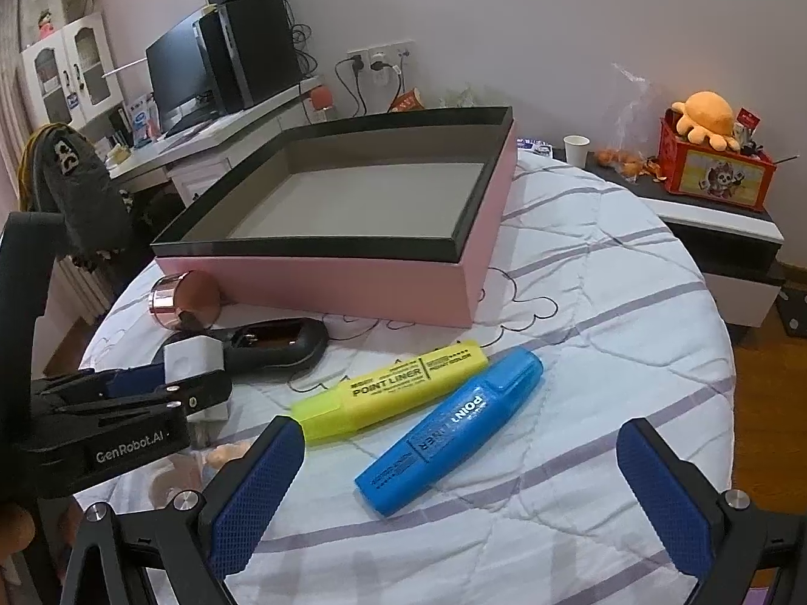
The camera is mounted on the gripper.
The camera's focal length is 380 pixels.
For the yellow marker seen at (368, 399) to end up at the box seen at (725, 177), does it shift right or left? Format: JSON
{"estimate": "right"}
right or left: where does the blue marker seen at (486, 402) have to go to get to the box seen at (725, 177)? Format: JSON
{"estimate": "right"}
Assuming the box seen at (725, 177) stays put, should the yellow marker seen at (368, 399) be carried down or up in the picture to reach it? Format: JSON
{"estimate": "up"}
does moving the yellow marker seen at (368, 399) to the box seen at (725, 177) mean bringing it closer to the camera or farther from the camera? Format: JSON
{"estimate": "farther"}
In terms of distance from the camera, is the box seen at (725, 177) closer or farther than the blue marker seen at (486, 402)? Format: JSON
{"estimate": "farther"}
To land on the blue marker seen at (486, 402), should the box seen at (725, 177) move up or down on screen? Format: JSON
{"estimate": "down"}
Does the blue marker seen at (486, 402) measure over 1 cm across? Format: JSON
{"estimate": true}
